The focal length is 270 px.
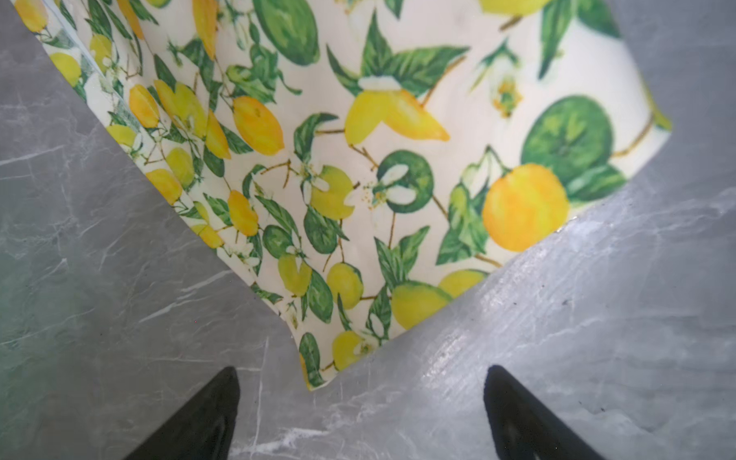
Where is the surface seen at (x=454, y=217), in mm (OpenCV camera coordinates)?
(25, -4, 81)

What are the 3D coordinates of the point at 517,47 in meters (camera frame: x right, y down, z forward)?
(0.032, -0.037, 0.059)

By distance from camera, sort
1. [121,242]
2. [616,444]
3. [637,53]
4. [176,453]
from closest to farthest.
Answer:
[176,453]
[637,53]
[616,444]
[121,242]

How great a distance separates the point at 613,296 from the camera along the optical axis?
0.129 meters

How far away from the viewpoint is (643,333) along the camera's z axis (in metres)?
0.129

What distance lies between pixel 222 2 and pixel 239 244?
0.104 meters

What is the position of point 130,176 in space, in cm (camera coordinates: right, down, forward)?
(-14.5, -3.1, 16.5)

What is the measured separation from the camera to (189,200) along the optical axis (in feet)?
0.513

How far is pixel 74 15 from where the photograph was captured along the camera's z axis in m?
0.153

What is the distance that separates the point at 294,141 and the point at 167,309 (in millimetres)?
145

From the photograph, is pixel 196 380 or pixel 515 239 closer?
pixel 515 239

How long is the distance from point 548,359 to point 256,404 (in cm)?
16.6

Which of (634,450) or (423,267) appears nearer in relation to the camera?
(423,267)

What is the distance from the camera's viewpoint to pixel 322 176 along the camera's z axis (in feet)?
0.320

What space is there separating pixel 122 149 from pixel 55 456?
22.8cm

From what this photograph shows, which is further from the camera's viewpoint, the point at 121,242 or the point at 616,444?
the point at 121,242

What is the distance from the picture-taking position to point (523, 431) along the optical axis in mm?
79

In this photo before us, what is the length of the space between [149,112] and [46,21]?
0.290 ft

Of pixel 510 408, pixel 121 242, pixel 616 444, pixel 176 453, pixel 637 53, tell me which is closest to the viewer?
pixel 176 453

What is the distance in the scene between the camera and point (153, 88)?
0.140 metres

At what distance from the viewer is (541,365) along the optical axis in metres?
0.138

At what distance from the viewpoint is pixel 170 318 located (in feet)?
0.564

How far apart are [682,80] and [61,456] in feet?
1.412
